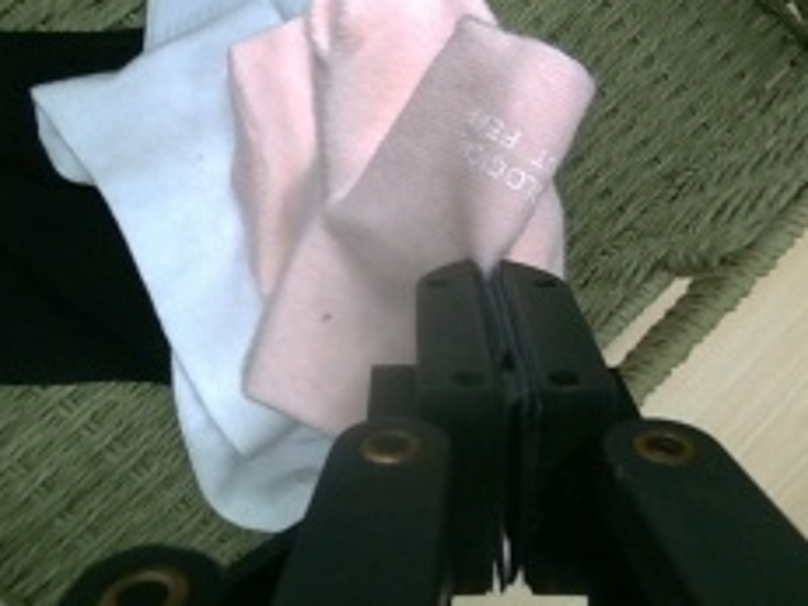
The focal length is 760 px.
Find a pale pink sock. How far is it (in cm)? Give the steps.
Location: (435, 208)
Opposite edges: (282, 409), (551, 46)
Size in pixels = sqrt((551 - 282)^2 + (409 - 46)^2) = 452 px
Real size ≈ 8.8 cm
Depth = focal length * real size / size in pixels = 760 * 8.8 / 452 = 14.8 cm
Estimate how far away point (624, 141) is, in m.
0.307
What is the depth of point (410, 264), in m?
0.143
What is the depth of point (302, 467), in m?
0.256
